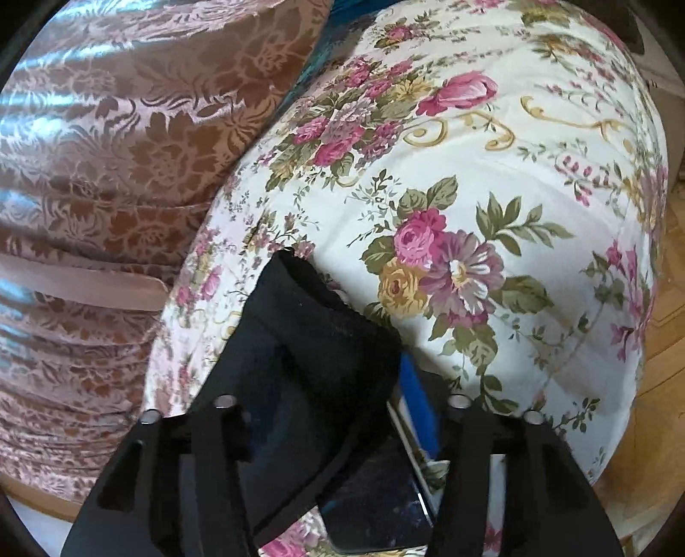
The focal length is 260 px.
Question: camera to point 140,345 distance pls
No need to be exact.
Answer: About 0.53 m.

Question: Given 0.4 m, is point 227,327 nearer the camera than that?
Answer: Yes.

Question: Say the depth of point 421,321. No need to be exact.
Answer: About 0.12 m.

Question: dist point 306,238 to point 227,327? No need to be exact.
Answer: About 0.14 m.

Question: Can you tell me which is farther away, point 192,236 or point 332,173?
Answer: Point 192,236.

Question: Need depth of point 129,223 from the camera. No need to be exact.
Answer: About 0.39 m.

